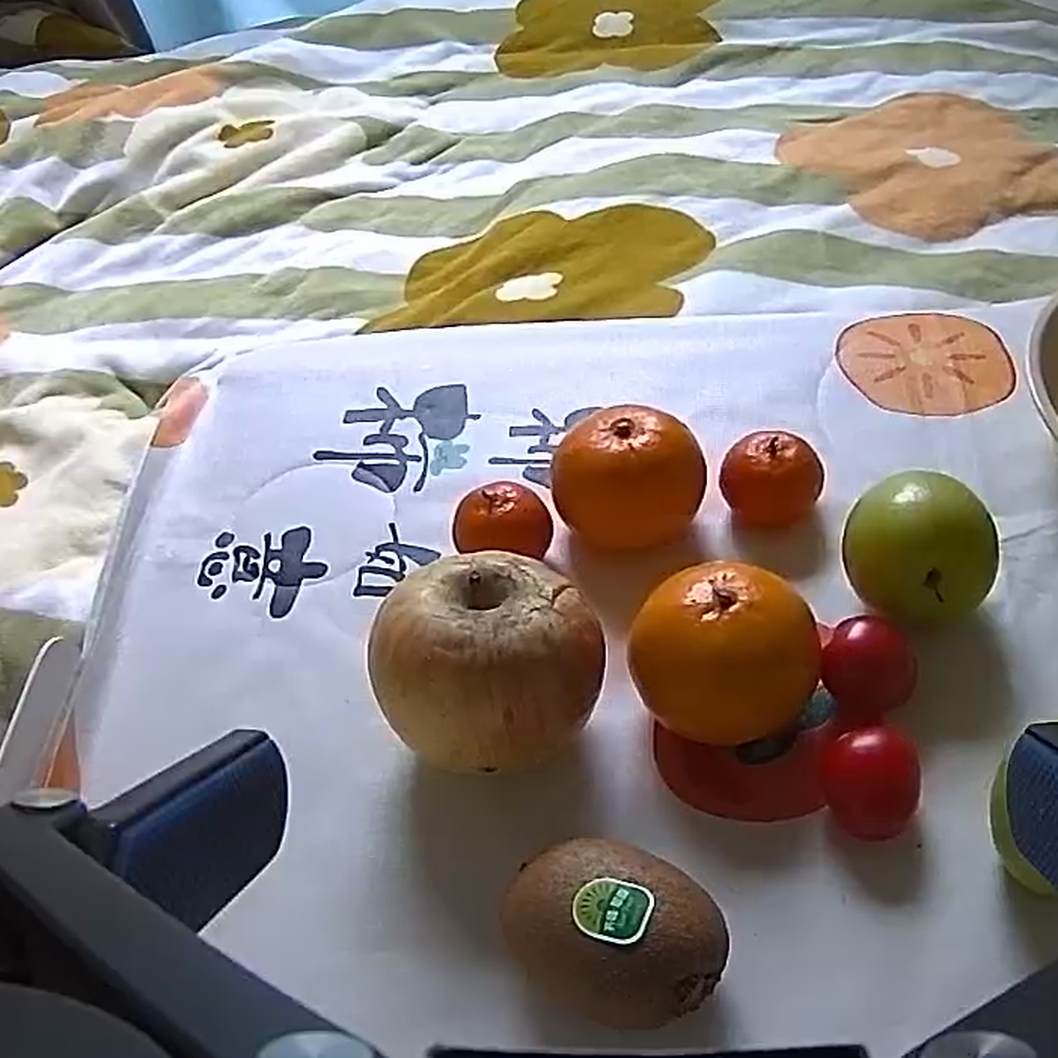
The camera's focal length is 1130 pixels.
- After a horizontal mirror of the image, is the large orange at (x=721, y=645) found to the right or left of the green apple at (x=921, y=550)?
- right
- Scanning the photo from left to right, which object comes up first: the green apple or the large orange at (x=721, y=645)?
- the large orange
